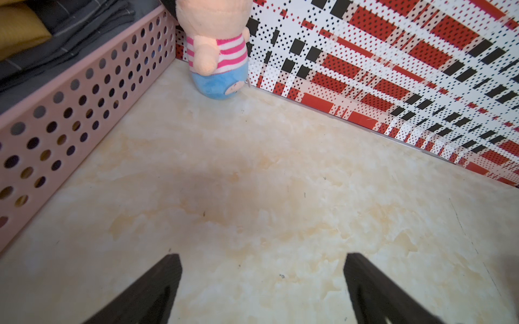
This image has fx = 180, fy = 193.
Q1. how far ahead of the gripper tips is the doll at (211,20) along its axis
Report lengths in mm.
A1. 159 mm

Q2. Determine the vertical component, in the gripper camera image, of the doll at (211,20)'s offset from the gripper's pointing line. Report lengths in mm.
A2. 122 mm up

Q3. left/right distance from the fingertips to the doll at (211,20)
Report lengths in mm.
A3. 49 mm left

